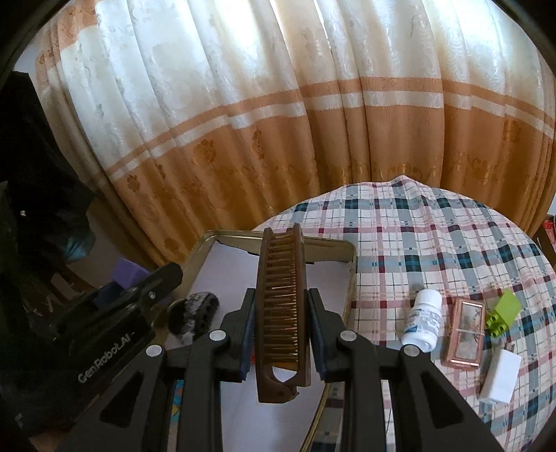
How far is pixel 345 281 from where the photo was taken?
0.720 feet

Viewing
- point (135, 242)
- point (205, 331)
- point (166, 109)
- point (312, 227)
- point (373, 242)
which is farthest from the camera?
point (135, 242)

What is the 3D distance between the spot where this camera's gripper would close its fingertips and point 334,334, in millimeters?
55

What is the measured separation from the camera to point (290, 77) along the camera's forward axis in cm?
35.6

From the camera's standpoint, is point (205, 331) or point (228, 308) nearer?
point (205, 331)

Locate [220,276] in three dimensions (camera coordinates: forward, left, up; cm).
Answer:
(26.4, 7.7, -4.8)

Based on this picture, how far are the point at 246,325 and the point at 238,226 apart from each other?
69.6 cm

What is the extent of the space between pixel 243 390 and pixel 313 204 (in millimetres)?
279

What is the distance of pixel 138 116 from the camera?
0.474 m

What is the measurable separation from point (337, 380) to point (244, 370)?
1.36 inches

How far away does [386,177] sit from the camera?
1.488ft

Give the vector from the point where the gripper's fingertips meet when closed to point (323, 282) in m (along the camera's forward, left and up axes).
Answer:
(0.100, -0.047, -0.011)

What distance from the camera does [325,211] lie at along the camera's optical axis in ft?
1.039

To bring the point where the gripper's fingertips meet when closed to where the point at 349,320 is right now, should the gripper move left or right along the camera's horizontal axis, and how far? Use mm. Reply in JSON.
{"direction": "right", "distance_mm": 71}

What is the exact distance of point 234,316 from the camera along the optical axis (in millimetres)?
91

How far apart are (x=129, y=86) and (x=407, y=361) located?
0.794 m

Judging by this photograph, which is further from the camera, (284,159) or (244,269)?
(284,159)

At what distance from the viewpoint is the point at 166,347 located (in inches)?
8.18

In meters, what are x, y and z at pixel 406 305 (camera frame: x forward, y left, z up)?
(0.193, -0.135, -0.071)

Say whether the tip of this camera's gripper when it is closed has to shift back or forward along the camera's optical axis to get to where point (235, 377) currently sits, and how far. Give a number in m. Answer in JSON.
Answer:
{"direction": "back", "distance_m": 0.066}

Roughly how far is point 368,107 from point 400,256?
328 millimetres

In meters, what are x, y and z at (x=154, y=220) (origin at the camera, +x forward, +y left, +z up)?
(0.821, 0.553, 0.085)

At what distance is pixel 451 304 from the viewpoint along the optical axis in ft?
0.562

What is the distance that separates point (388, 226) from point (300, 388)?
22.8 cm

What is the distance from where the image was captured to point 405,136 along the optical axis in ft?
1.233

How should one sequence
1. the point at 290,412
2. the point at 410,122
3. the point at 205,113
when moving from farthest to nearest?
the point at 205,113 → the point at 410,122 → the point at 290,412

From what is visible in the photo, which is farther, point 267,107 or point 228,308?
point 267,107
